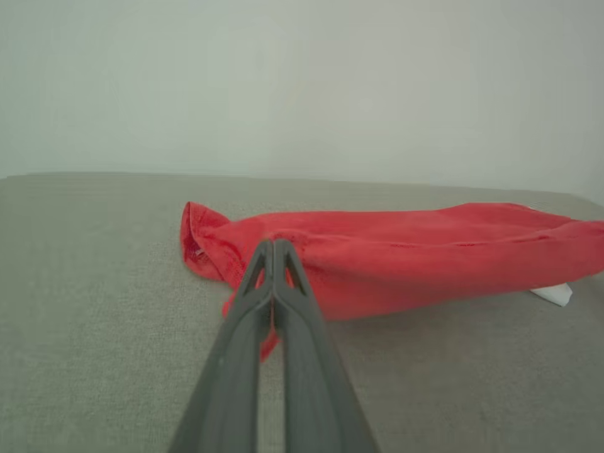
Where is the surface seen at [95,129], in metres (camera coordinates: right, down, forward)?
(-0.353, -0.165, 0.475)

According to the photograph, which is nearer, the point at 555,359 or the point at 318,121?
the point at 555,359

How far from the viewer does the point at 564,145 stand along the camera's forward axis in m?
0.716

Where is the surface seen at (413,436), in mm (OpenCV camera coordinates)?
(68, 130, 196)

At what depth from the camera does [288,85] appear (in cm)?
50.8

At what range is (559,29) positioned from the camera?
557mm

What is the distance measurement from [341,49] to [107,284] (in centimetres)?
48.1

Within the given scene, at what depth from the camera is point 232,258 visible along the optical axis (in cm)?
25.6

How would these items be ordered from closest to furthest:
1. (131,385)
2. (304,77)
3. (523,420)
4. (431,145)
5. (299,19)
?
1. (131,385)
2. (523,420)
3. (299,19)
4. (304,77)
5. (431,145)

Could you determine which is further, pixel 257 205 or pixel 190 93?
pixel 190 93

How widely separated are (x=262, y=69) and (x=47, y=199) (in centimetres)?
36.3

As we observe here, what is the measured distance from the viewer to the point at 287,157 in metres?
0.585

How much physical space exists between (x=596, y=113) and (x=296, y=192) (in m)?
0.722

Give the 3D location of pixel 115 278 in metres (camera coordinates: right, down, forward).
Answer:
(-0.154, 0.043, 0.236)

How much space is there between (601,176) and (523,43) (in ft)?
1.546

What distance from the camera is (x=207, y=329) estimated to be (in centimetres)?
21.7

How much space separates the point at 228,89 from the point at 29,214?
0.339 meters

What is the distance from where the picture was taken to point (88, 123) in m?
0.467

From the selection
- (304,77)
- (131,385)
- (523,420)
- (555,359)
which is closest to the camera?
(131,385)

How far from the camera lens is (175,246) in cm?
27.6

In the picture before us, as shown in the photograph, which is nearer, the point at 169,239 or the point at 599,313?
the point at 169,239

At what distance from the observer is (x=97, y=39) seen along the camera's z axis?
40.5 cm

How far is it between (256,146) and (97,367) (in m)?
0.449
